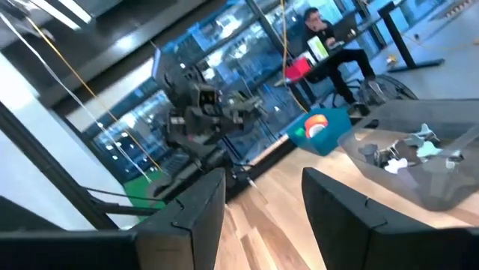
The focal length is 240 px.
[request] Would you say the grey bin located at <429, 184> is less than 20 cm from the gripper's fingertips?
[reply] No.
